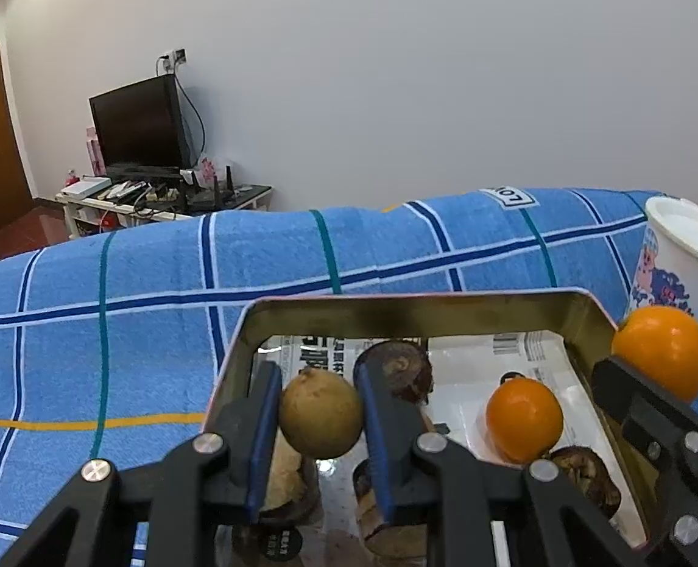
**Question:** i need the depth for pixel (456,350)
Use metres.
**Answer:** 0.213m

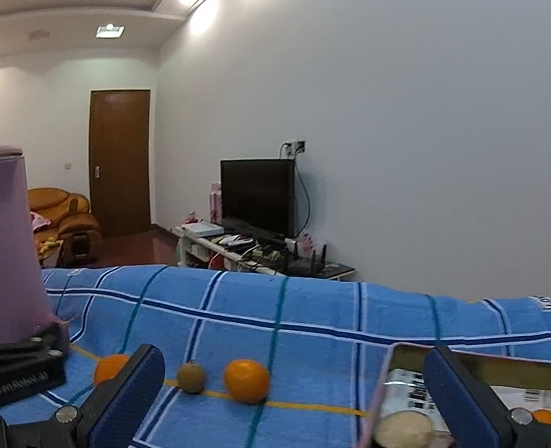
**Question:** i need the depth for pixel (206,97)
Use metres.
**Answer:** 2.784m

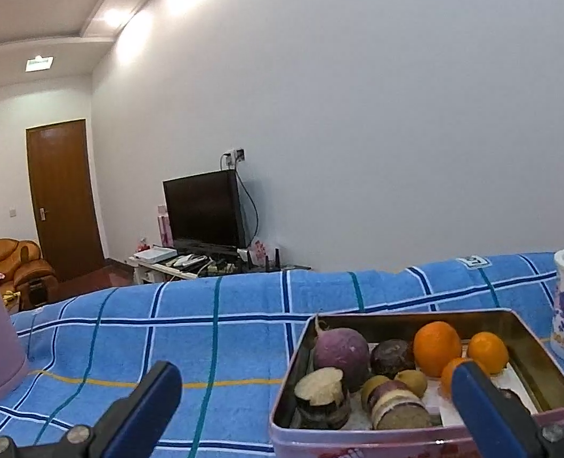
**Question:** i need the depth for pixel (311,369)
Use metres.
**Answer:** 0.256m

